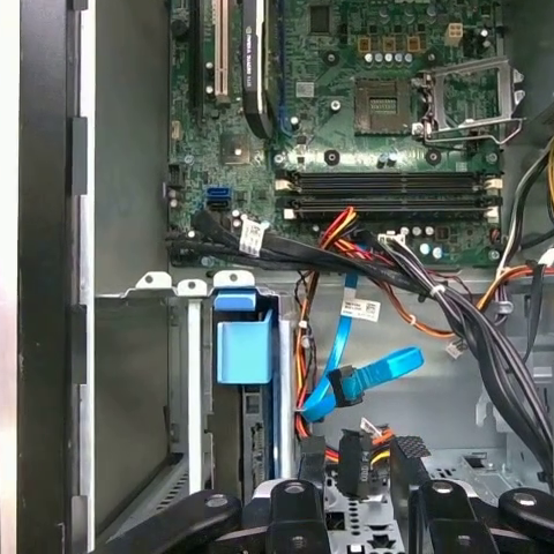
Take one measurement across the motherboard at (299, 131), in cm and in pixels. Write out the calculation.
Physical size ≈ 23.6 cm
Opposite edges: (170, 130), (498, 133)
Size in the image = √((498 - 170)² + (133 - 130)²) = 328 px
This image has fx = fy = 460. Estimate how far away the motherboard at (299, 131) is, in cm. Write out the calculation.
Depth = focal length × physical size / size in the image = 460 × 23.6 / 328 = 33.1 cm
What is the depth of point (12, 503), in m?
0.35
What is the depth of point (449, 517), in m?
0.10
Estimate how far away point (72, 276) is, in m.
0.18
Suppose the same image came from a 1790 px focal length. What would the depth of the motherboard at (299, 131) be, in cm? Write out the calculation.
Depth = focal length × physical size / size in the image = 1790 × 23.6 / 328 = 128.8 cm
